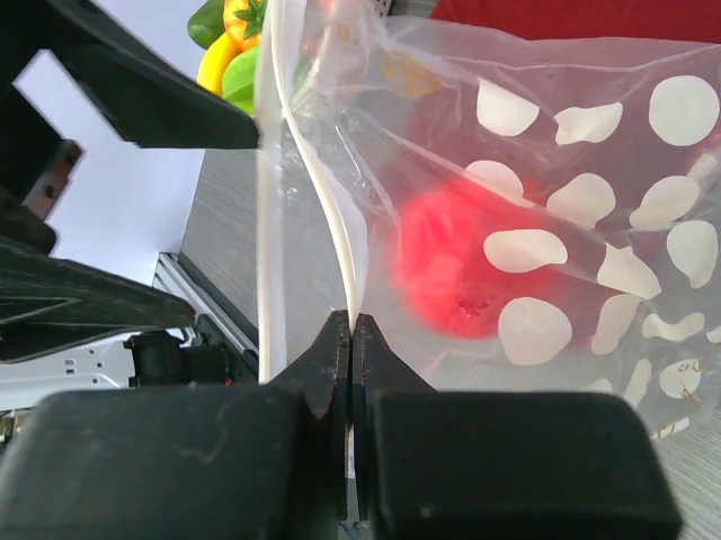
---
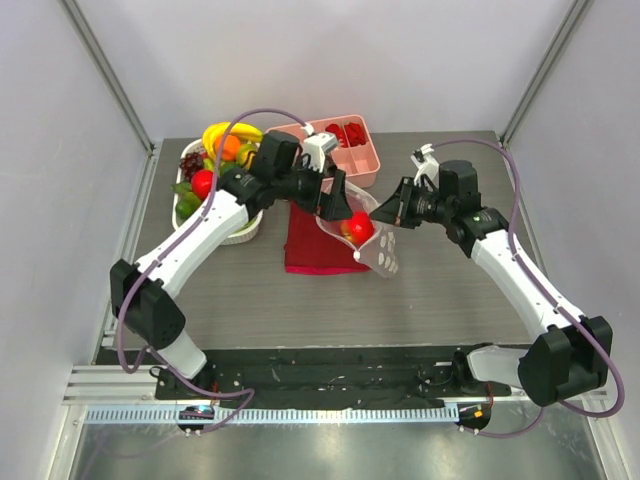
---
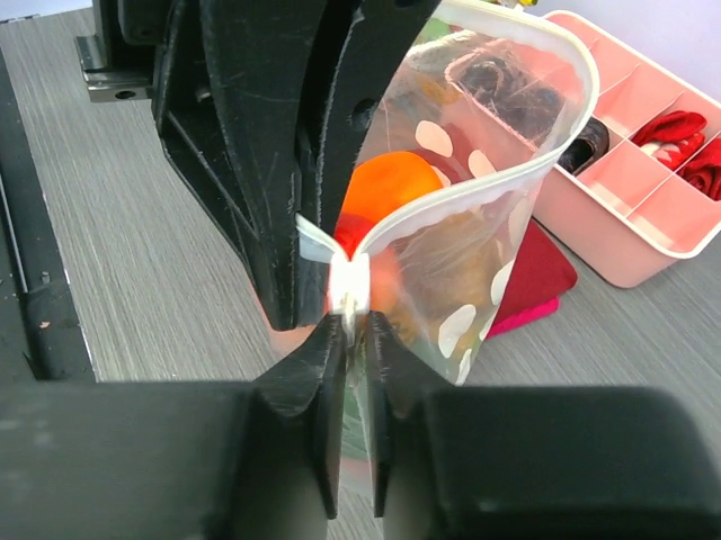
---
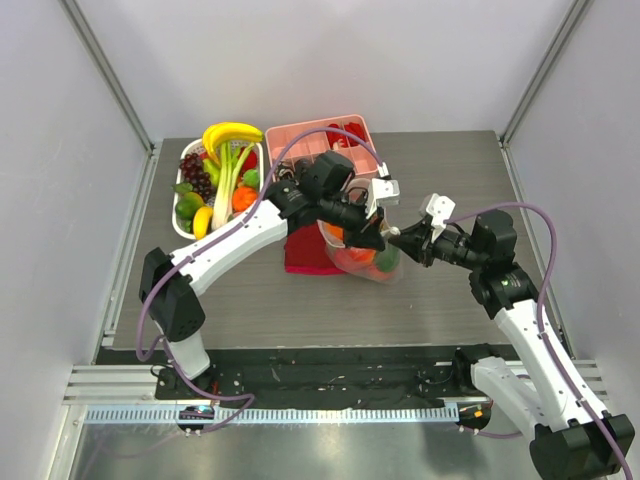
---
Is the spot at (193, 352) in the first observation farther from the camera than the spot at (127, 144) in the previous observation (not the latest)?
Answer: yes
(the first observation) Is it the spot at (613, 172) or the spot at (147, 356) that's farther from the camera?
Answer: the spot at (147, 356)
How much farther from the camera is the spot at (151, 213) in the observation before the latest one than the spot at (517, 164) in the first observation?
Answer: 14.7cm
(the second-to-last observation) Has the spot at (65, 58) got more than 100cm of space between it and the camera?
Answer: no
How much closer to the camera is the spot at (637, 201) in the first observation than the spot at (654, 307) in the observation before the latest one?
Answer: 16.9cm
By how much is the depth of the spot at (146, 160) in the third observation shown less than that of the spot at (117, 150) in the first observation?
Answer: 22.3cm
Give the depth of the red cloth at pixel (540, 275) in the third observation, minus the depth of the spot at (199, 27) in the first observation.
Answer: -7.2cm
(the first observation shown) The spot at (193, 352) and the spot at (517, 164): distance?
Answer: ~48.1cm
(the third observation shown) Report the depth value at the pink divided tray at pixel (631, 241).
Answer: ~39.7cm
